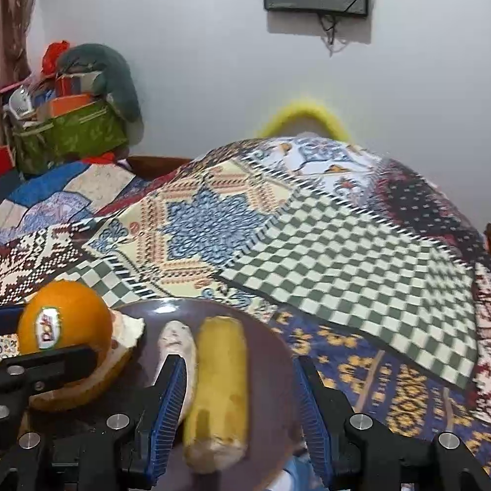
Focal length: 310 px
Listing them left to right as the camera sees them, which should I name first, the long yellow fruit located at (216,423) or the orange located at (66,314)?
the orange

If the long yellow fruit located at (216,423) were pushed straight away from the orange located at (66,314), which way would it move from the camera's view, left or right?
right

